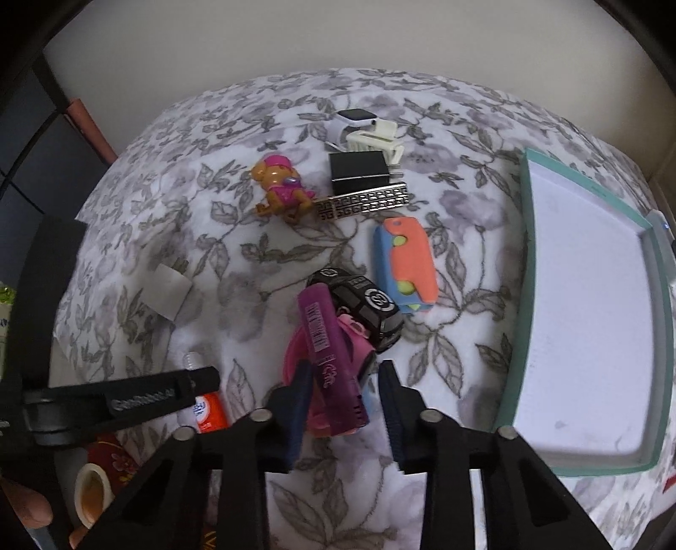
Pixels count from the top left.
Let me check the distance from the black box @ (357, 171) to the purple tube @ (332, 360).
Answer: ~0.160 metres
Of the black toy car @ (366, 307) and the cream hair clip @ (374, 138), which has the smaller depth?
Answer: the black toy car
quick q: the silver patterned bar @ (363, 203) under 0.36 metres from the cam?
Answer: yep
The orange-blue case @ (406, 265) and the black box @ (357, 171): which one is nearer to the camera?
Answer: the orange-blue case
What depth would a depth sensor at the camera report for the point at (526, 279)?
Answer: ~0.161 metres
